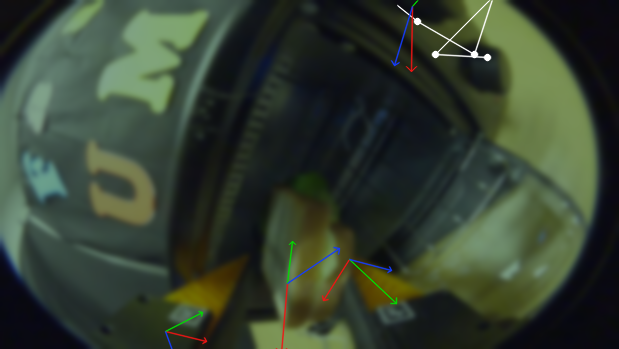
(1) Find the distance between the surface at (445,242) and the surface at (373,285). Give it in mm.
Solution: 80 millimeters
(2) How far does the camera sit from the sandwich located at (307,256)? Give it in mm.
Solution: 93 millimeters
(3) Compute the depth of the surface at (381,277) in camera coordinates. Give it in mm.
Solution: 99 millimeters
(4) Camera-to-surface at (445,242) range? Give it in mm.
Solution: 126 millimeters
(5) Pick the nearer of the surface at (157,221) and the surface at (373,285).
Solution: the surface at (373,285)
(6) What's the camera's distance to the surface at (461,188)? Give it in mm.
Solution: 121 millimeters
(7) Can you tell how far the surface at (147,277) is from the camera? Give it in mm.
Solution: 481 millimeters
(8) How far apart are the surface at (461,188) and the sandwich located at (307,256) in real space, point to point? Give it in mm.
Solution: 122 millimeters
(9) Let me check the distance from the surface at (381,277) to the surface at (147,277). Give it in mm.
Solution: 834 millimeters
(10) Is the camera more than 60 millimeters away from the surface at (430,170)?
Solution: yes
